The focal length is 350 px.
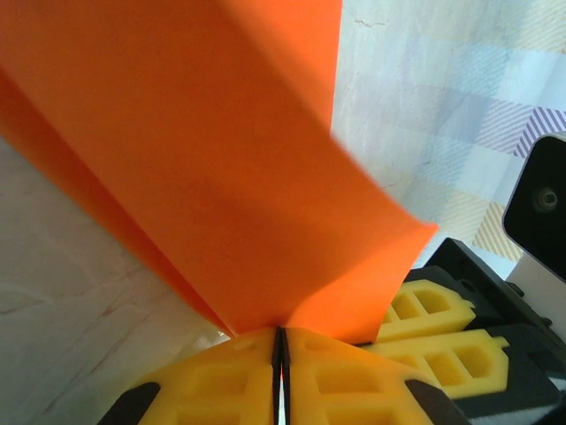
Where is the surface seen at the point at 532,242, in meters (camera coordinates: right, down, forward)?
(0.090, 0.010, 0.122)

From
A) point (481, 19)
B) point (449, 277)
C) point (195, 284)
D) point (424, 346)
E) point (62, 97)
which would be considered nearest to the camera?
point (62, 97)

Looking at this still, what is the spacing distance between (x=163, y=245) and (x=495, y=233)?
0.69 meters

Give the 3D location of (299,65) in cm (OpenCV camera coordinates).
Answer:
(0.5, -3.2, 7.5)

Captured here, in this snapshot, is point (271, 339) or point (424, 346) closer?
point (271, 339)

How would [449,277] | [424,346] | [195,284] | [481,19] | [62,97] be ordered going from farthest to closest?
[481,19] > [449,277] > [424,346] > [195,284] > [62,97]

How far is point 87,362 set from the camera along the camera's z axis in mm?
62

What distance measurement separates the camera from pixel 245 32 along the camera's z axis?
0.06m

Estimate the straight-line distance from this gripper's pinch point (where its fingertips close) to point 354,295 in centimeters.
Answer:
2.4

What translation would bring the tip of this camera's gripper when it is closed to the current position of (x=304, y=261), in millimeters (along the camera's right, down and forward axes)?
(6, -23, -7)

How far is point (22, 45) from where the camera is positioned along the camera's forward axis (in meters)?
0.04

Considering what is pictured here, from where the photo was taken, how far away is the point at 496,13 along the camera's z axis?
6.96 inches

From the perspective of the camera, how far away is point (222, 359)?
0.07 m

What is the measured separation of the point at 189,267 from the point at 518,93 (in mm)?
403

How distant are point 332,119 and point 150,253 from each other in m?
0.06

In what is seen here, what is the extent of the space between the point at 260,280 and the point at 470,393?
0.220 ft

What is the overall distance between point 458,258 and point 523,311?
3.2cm

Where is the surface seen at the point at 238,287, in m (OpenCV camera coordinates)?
(-0.009, 0.017, 0.080)

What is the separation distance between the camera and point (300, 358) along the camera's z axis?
0.236 ft

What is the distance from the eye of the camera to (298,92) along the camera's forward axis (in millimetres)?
77

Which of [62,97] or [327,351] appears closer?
[62,97]

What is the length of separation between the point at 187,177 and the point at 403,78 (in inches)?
3.64

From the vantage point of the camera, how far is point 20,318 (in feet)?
0.16

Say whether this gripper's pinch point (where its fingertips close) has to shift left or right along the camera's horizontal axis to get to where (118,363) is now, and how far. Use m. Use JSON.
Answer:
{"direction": "left", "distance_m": 0.032}

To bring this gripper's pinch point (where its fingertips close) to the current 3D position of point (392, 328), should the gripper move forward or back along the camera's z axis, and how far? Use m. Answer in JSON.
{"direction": "forward", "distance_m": 0.018}

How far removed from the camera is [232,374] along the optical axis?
7.1 cm
